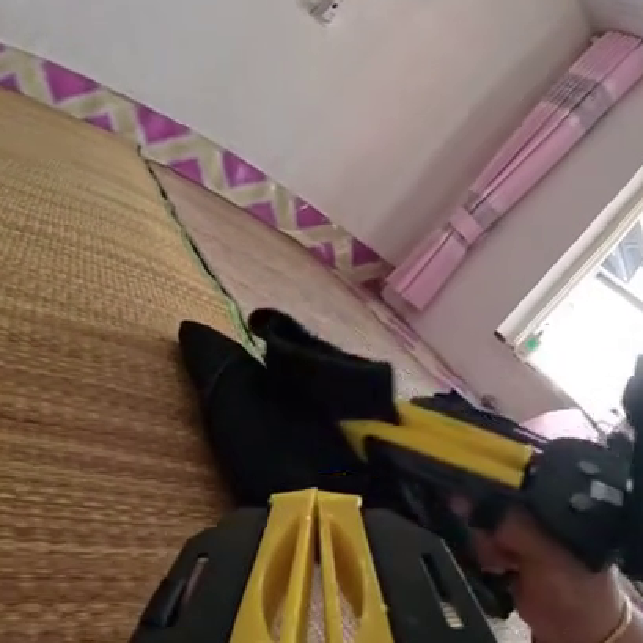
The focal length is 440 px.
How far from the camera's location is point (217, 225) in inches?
49.56

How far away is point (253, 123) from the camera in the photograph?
75.07 inches

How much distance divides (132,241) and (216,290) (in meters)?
0.15

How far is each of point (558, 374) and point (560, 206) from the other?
2.842 ft

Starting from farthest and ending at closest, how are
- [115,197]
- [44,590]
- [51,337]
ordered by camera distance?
1. [115,197]
2. [51,337]
3. [44,590]

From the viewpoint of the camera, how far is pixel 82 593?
0.15 meters

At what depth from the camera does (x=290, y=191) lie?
7.016ft

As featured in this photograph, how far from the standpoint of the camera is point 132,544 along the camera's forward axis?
0.649 feet

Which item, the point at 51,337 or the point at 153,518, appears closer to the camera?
the point at 153,518

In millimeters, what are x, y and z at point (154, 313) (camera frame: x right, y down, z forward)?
(-175, -16, 465)

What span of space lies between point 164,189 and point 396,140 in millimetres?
1357

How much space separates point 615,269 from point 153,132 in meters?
2.14

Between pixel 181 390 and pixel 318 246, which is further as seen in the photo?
pixel 318 246

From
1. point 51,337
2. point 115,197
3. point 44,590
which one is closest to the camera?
point 44,590

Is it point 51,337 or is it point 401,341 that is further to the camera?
point 401,341

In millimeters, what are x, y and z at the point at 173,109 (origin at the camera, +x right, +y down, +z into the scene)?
(-575, -900, 1735)

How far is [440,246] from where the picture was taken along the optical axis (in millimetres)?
2268

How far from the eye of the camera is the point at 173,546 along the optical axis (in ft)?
0.70

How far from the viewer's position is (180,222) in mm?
992

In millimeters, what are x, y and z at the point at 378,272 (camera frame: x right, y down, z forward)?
(314, -283, 2569)

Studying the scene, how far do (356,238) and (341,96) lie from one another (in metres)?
0.73

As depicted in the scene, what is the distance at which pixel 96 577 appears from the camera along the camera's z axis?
6.57 inches

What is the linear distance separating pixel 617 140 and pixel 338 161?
1.44 meters
